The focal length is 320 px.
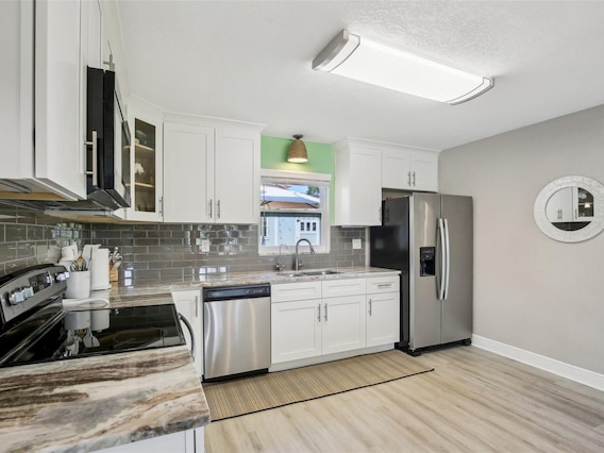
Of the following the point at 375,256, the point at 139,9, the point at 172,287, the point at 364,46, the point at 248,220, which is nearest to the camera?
the point at 139,9

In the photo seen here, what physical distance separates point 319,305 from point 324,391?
0.78m

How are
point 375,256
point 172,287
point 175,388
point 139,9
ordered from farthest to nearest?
point 375,256 → point 172,287 → point 139,9 → point 175,388

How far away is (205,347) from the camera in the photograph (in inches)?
105

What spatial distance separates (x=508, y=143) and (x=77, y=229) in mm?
4097

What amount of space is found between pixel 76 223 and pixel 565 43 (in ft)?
10.9

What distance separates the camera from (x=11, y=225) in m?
1.19

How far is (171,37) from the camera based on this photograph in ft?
5.61

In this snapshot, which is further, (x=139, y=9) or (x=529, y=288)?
(x=529, y=288)

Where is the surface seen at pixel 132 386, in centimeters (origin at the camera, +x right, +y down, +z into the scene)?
(-46, 43, 85)

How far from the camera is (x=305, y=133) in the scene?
3.42m

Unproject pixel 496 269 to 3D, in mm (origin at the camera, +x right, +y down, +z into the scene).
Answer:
(2126, 474, 3569)

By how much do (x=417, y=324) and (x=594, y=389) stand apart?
1435 millimetres

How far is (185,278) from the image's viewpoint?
306 cm

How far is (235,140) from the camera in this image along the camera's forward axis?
3.05 metres

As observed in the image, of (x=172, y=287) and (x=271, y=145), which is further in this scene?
(x=271, y=145)

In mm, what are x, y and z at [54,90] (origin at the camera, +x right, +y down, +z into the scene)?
(-500, -274, 631)

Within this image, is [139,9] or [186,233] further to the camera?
[186,233]

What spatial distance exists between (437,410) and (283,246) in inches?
81.9

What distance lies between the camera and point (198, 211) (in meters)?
2.88

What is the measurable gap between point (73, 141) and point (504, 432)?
2815 mm

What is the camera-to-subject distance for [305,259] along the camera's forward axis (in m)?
3.72

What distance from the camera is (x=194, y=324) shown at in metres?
2.62
